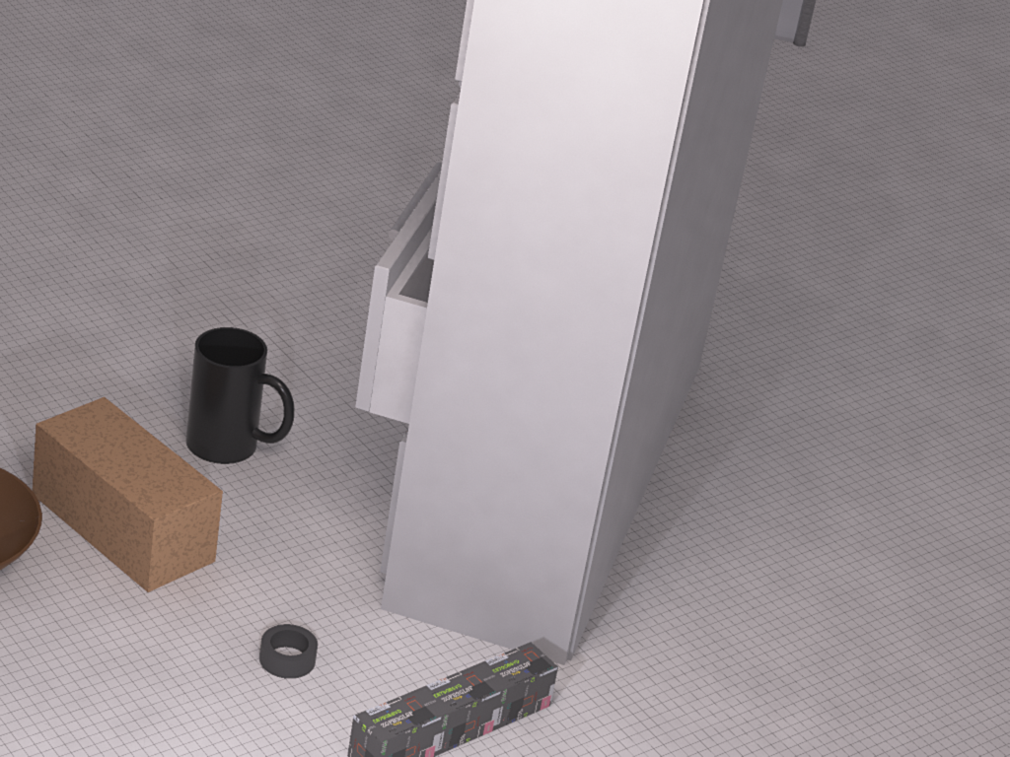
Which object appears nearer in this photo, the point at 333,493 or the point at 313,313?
the point at 333,493

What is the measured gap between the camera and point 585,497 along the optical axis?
210.8cm

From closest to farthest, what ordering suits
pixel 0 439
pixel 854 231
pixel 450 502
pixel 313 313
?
pixel 450 502 < pixel 0 439 < pixel 313 313 < pixel 854 231

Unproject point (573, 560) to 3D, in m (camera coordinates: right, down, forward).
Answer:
(0.057, 0.150, 2.145)

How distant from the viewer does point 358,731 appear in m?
2.049

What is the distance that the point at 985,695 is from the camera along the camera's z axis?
7.396 ft

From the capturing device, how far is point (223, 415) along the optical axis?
233.7 centimetres

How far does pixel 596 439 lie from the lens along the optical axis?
2.076 m

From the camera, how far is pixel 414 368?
212.4 cm

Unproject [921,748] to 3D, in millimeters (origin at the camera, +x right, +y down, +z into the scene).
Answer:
(350, 311, 2184)

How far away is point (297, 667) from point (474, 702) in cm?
15.7

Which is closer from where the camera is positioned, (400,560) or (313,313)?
(400,560)

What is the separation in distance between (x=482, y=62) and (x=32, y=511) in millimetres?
598

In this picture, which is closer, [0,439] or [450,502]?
[450,502]

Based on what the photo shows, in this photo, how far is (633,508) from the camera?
2367 mm

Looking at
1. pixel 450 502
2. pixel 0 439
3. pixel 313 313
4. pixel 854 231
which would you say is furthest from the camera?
pixel 854 231

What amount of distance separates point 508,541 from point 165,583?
0.987 feet

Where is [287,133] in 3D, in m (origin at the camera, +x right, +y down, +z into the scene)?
(-0.241, -0.272, 2.885)

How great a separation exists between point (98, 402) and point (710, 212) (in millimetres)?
564

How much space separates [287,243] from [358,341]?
0.606 ft

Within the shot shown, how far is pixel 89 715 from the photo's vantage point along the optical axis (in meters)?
2.070

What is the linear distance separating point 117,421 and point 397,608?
296mm

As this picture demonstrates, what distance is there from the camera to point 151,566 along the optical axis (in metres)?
2.188
